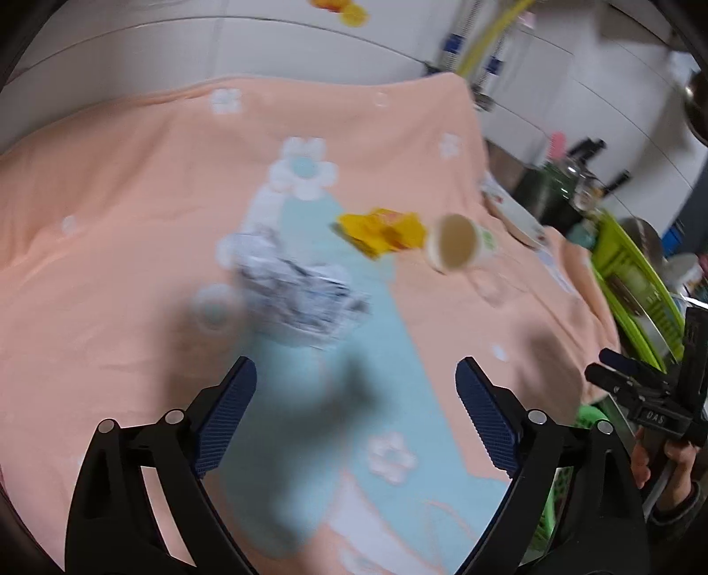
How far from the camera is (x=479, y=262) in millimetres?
291

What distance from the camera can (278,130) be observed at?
0.932ft

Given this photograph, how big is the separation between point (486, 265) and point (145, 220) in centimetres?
43.6

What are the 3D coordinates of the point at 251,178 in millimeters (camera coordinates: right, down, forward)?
(-127, -131, 297)

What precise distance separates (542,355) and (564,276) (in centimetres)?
30.9

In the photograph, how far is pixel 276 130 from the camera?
282mm

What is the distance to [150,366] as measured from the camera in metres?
0.15

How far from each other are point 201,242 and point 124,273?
0.09 m

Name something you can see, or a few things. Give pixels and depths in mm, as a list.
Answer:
- crumpled grey-white paper wad [301,297]: 177 mm

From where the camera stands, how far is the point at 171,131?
0.653 ft

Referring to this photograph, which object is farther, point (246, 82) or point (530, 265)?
point (530, 265)

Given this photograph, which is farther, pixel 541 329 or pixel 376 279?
pixel 541 329

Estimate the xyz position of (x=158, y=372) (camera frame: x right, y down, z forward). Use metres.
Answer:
(-0.141, 0.062, 0.150)

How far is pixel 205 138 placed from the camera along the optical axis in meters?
0.23

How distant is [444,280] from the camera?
0.31 meters

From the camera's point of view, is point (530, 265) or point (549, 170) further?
point (549, 170)

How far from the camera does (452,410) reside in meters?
0.20

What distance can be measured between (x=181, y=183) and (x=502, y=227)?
510 mm
